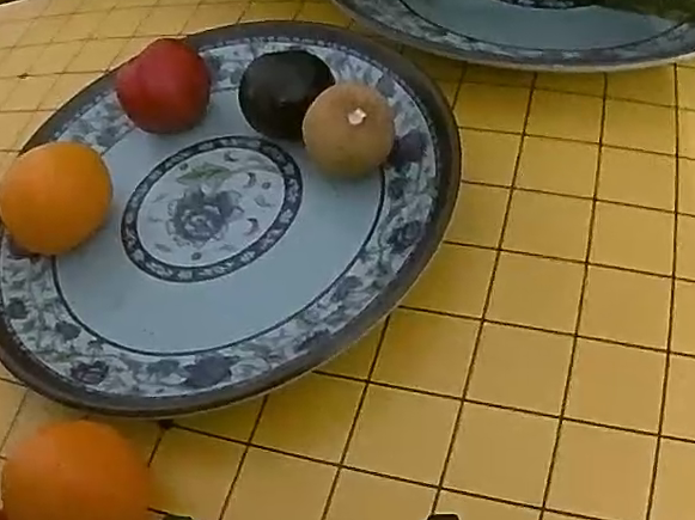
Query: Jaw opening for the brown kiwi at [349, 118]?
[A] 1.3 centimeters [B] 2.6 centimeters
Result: [B] 2.6 centimeters
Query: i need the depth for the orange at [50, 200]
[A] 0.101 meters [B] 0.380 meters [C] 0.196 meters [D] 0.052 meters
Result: [C] 0.196 meters
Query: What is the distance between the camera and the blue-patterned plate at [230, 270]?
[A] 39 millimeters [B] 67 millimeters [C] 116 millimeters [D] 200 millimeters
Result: [D] 200 millimeters
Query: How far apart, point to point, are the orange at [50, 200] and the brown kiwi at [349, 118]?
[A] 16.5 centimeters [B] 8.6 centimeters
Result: [B] 8.6 centimeters
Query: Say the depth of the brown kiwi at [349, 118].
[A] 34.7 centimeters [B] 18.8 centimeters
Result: [B] 18.8 centimeters
